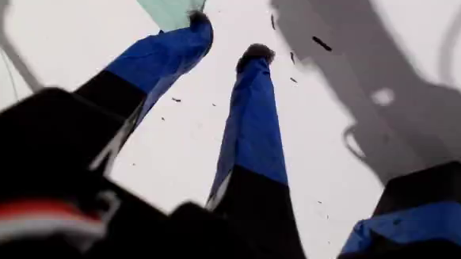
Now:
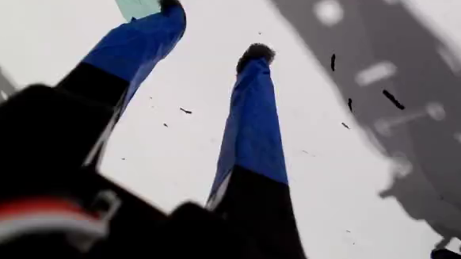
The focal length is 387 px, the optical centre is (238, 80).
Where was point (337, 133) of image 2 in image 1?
[294, 90]
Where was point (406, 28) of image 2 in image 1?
out of view
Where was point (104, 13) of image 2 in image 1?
[124, 12]
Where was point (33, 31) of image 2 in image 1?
[76, 41]
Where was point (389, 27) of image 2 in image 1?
out of view
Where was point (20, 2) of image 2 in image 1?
[69, 17]
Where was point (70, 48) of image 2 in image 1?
[100, 51]
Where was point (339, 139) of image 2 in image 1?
[297, 96]
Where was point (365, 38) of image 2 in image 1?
out of view
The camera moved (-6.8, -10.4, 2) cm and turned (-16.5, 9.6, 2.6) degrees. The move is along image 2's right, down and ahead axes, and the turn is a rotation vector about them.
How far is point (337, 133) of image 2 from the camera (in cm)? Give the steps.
Match in image 1: (294, 90)
Lens distortion: small
Without the rotation = (294, 90) rotated by (16.5, -9.6, -2.6) degrees = (227, -25)
Shift in y = -25 - 133 = -158 px
Pixels from centre = -25 - 80 = -105 px
Depth = (focal length × move down - pixels from centre × move ahead) / shift = (387 × (-10.4) - (-105) × 2) / (-158) = (-4024.8 - (-210)) / (-158) = -3814.8 / (-158) = 24.1 cm
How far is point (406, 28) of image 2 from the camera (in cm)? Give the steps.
Match in image 1: out of view, so can't triangulate
Depth by eye ≈ 18.9 cm
